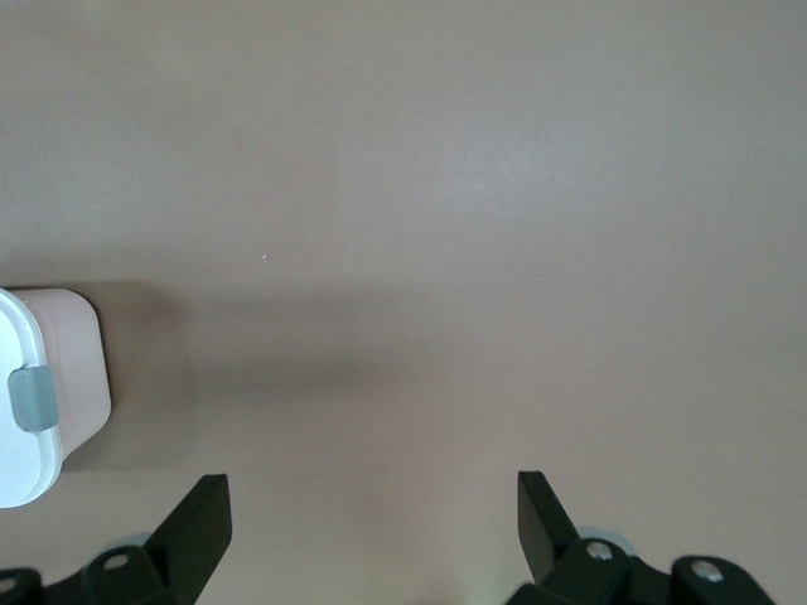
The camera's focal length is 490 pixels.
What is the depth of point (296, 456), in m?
0.647
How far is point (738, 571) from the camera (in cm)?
9.4
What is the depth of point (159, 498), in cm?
66.5
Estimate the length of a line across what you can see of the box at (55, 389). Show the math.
Actual size ≈ 21.8 cm
Opposite edges: (55, 289), (55, 480)
Apparent size = 480 − 289 = 191 px
